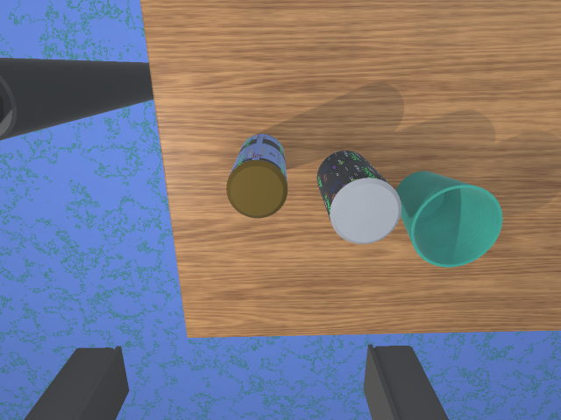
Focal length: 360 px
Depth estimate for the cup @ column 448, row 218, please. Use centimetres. around 43.2 cm
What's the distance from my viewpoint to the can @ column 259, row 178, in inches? around 11.9 in
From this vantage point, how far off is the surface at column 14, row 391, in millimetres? around 1503 mm
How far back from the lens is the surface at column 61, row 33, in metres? around 1.007 m
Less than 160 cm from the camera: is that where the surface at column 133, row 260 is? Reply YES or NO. YES
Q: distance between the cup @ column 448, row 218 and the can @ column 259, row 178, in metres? around 0.259 m
